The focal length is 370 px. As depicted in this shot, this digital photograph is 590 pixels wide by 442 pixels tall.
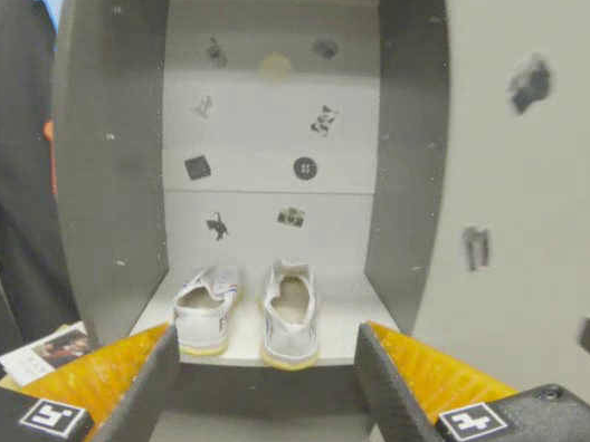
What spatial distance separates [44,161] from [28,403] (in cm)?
87.5

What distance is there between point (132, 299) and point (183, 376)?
0.792ft

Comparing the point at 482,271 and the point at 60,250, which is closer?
the point at 482,271

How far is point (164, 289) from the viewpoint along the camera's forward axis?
52.5 cm

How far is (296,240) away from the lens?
610 mm

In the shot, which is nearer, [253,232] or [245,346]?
[245,346]

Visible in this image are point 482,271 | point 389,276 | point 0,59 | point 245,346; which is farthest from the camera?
point 0,59

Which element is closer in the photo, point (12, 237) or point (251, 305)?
point (251, 305)

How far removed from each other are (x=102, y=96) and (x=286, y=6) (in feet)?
1.214

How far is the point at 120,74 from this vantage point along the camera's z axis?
351 millimetres

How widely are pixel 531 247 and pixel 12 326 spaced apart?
3.767 feet

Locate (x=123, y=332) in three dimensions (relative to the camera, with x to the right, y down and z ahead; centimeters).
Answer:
(-19.9, 15.4, 38.1)

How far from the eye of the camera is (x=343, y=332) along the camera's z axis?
1.466ft

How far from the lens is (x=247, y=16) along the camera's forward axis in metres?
0.502

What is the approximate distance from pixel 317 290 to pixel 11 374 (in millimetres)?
596

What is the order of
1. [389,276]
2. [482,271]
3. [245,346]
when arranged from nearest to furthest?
[482,271], [245,346], [389,276]

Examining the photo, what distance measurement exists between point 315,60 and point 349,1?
14.3cm

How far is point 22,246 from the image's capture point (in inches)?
29.11

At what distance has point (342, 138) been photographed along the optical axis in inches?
22.39

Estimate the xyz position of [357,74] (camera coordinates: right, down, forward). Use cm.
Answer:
(10.4, -27.0, 54.3)

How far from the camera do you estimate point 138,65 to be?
400mm

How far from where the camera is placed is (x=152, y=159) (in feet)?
1.636

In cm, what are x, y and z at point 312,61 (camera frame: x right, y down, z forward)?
(3.2, -29.0, 53.3)
